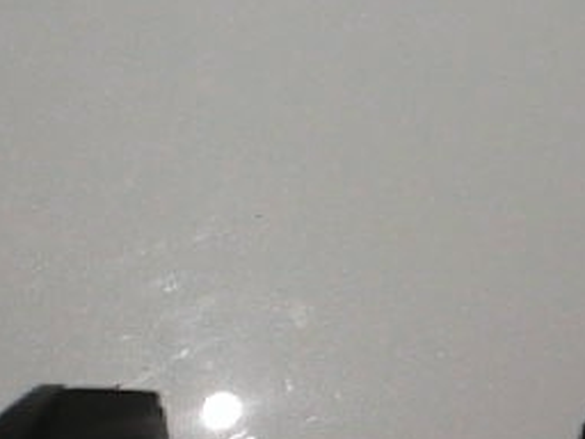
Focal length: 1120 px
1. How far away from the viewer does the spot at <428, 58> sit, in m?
0.518 meters
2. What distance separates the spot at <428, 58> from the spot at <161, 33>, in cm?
12.7 centimeters
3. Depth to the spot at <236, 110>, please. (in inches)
19.8 inches
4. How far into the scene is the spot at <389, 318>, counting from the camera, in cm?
42.9 centimeters
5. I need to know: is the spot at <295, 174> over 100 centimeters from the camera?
No
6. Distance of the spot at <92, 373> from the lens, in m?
0.423 meters
